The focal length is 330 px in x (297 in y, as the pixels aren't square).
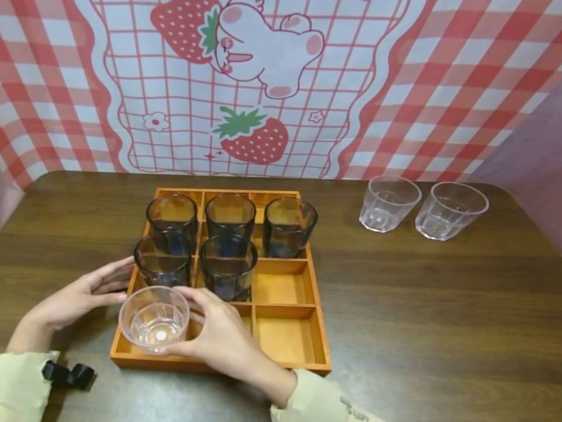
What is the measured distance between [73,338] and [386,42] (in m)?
0.65

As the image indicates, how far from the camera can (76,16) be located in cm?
42.0

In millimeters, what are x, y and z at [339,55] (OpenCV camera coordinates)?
(83, -254, 518)

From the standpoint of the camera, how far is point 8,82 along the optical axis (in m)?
0.48

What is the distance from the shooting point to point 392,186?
0.68 meters

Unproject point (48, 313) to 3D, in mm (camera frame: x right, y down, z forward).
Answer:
(-283, 141, 360)

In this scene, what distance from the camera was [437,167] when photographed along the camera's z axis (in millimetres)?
749

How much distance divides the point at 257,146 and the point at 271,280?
289 mm

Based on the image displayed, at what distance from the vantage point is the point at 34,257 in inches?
19.64

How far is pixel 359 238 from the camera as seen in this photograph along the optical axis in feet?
2.12

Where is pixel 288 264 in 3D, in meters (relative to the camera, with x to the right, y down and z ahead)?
(0.011, 0.094, 0.537)

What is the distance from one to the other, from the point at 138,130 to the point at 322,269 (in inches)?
17.44

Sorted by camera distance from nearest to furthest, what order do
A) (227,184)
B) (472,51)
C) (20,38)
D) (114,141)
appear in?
(20,38)
(472,51)
(114,141)
(227,184)

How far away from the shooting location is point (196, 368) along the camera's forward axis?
42.3cm

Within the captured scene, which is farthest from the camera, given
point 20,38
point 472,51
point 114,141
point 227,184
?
point 227,184

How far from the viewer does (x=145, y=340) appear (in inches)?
16.78

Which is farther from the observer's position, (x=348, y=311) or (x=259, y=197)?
(x=259, y=197)

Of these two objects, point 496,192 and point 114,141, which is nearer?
point 114,141

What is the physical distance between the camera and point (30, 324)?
13.72 inches

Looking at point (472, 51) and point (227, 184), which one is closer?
point (472, 51)

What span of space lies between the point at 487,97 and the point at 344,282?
41.6 centimetres

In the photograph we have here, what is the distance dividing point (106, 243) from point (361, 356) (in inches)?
17.76

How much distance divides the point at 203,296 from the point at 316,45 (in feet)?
1.37
